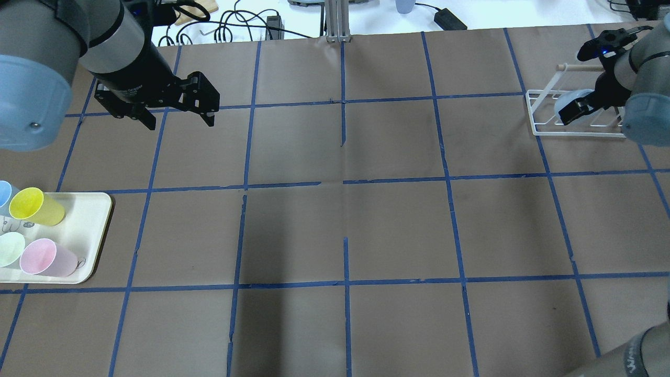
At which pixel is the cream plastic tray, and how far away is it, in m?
(82, 226), 0.869 m
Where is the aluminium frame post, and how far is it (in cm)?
(337, 14), 97.6 cm
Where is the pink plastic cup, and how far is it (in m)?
(43, 256), 0.800 m
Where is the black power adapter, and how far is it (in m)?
(444, 18), 1.166 m
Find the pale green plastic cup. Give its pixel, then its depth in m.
(12, 245), 0.809 m
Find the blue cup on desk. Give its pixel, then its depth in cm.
(404, 7), 119.1 cm
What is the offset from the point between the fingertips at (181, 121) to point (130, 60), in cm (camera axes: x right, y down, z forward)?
1.9, -3.3, -17.4
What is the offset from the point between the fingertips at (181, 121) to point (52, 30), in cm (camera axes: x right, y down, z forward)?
2.3, -1.7, -28.6
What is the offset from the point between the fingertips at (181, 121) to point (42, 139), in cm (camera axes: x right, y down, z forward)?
1.6, 6.6, -28.7
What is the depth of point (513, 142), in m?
0.904
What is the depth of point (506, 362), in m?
0.709
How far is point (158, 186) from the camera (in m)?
0.907
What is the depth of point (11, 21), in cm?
25.8
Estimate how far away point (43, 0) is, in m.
0.274
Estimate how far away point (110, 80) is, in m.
0.402
